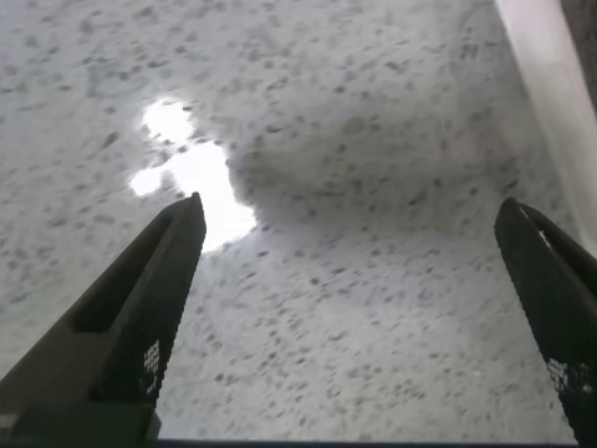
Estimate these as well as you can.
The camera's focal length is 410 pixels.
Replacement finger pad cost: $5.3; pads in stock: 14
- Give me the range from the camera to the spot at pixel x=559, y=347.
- 90 millimetres
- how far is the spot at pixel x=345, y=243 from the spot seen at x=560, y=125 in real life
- 89 millimetres
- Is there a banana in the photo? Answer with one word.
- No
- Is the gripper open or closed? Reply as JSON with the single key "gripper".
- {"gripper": "open"}
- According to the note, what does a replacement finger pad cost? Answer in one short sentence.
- A replacement finger pad costs $5.3.
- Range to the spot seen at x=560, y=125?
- 138 millimetres
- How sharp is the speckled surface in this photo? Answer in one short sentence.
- The speckled surface looks somewhat blurry.
